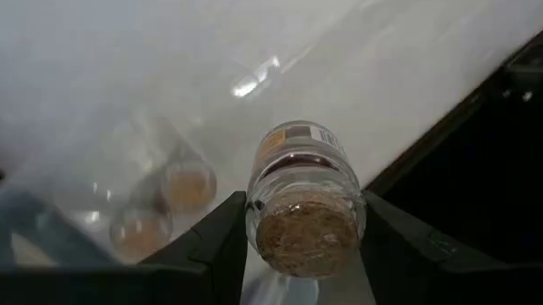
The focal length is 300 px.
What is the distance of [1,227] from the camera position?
228 millimetres

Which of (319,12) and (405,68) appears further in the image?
(405,68)

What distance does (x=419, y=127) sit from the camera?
0.994 feet

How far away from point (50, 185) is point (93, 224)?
0.047m

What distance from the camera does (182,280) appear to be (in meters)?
0.049

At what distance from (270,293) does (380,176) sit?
161 mm

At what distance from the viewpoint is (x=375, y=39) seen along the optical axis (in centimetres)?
27.2

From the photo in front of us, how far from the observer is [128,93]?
23.9 cm

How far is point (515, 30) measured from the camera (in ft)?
0.989

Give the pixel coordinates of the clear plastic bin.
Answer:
(37,231)

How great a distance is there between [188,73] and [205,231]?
0.652 feet

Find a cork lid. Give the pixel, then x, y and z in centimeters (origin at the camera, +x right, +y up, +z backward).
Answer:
(305, 200), at (0.9, -1.3, -7.9)

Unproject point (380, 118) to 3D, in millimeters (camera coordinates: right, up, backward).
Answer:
(109, 34, -291)

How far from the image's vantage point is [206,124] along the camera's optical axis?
0.257m

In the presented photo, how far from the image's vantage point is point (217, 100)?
25.5 centimetres

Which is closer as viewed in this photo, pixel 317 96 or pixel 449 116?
pixel 317 96

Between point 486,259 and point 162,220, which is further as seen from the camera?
point 162,220

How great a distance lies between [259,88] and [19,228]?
0.222 metres

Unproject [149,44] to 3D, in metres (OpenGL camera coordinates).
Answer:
(-0.097, 0.085, -0.234)
